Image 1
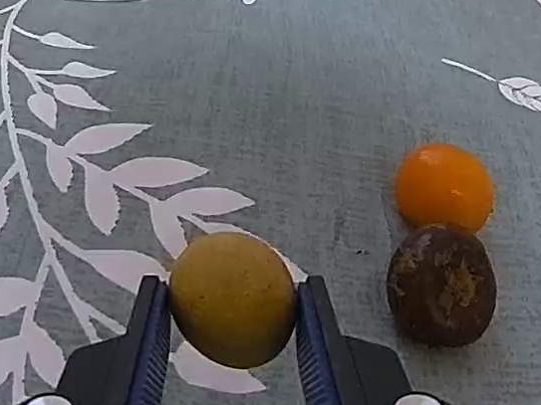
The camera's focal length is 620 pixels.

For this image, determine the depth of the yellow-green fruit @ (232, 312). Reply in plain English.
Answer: From the look of it, the yellow-green fruit @ (232, 312) is 11.3 centimeters from the camera.
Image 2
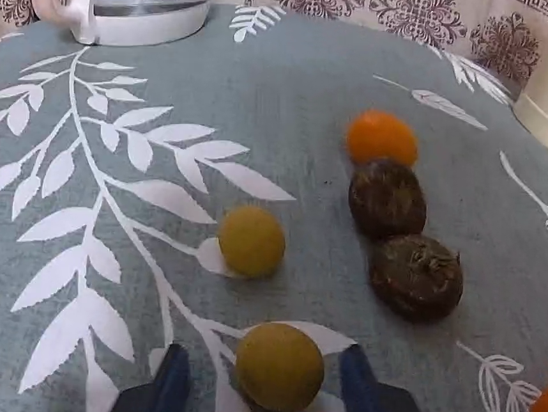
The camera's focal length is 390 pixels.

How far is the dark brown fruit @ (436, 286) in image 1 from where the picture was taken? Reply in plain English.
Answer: The dark brown fruit @ (436, 286) in image 1 is at a depth of 18.8 centimeters.
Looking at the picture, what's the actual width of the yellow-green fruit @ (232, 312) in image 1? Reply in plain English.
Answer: Edge to edge, the yellow-green fruit @ (232, 312) in image 1 spans 2.4 centimeters.
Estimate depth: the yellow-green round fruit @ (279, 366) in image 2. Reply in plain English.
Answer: From where the picture was taken, the yellow-green round fruit @ (279, 366) in image 2 is about 11.1 centimeters away.
